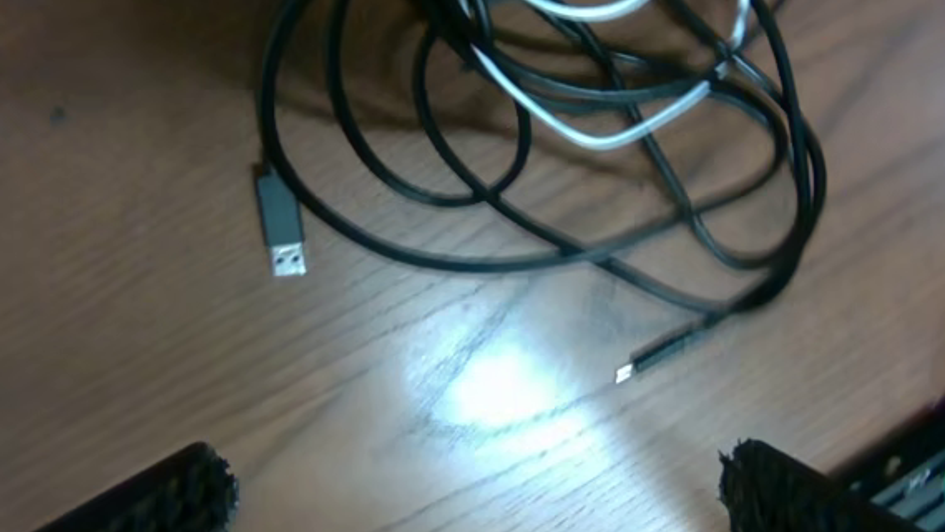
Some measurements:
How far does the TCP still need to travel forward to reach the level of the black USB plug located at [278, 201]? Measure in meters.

approx. 0.127 m

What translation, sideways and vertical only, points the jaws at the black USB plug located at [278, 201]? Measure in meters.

left 0.076 m, up 0.010 m

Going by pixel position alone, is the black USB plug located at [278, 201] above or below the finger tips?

above

